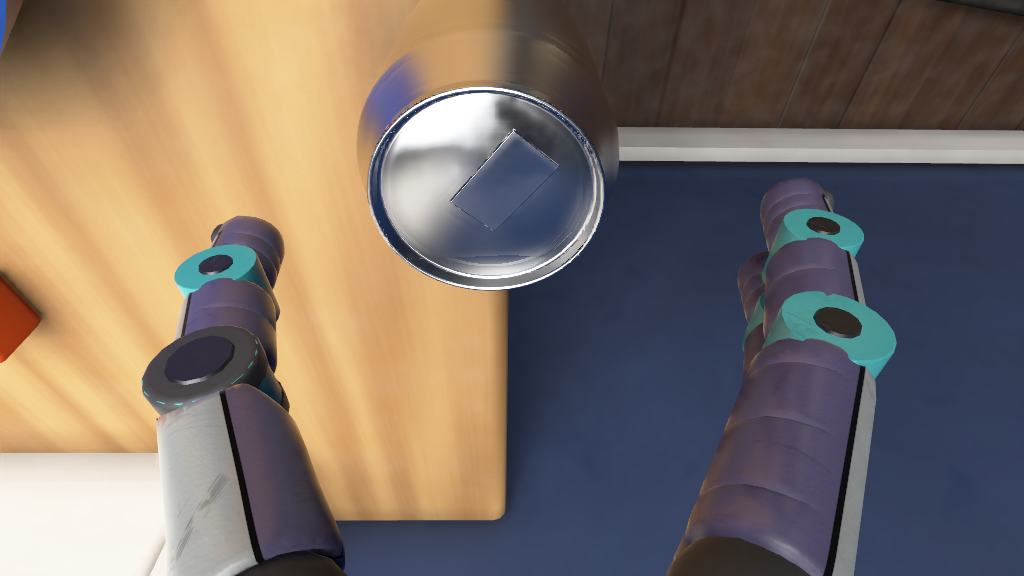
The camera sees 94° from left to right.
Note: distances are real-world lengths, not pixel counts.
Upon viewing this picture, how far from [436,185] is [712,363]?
59.9 centimetres

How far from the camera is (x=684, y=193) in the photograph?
36.36 inches

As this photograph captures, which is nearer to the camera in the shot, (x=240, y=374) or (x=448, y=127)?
(x=240, y=374)

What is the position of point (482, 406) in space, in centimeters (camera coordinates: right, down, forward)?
(-2.0, 8.2, 33.6)

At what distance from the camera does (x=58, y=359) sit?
0.30m

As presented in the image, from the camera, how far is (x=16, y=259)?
242mm

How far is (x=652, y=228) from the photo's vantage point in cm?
84.1

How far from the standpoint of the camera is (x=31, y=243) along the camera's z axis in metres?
0.23

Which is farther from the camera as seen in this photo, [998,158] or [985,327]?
[998,158]

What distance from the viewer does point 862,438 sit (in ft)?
0.19

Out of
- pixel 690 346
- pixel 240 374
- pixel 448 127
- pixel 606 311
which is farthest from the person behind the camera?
pixel 606 311

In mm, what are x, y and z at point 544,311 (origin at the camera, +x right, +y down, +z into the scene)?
(47, 34, 694)

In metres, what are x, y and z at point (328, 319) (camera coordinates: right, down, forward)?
(-0.104, 0.018, 0.274)

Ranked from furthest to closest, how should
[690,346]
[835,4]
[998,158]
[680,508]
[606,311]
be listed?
[998,158] > [835,4] > [606,311] > [690,346] > [680,508]

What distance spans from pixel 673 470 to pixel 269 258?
51.6 centimetres

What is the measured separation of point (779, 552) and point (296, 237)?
0.764 ft

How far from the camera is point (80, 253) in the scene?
239 millimetres

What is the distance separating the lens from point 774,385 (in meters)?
0.06

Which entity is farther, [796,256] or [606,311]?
[606,311]

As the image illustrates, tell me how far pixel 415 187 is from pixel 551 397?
50.5cm

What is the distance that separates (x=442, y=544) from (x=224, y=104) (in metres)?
0.43

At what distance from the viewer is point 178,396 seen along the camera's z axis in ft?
0.23
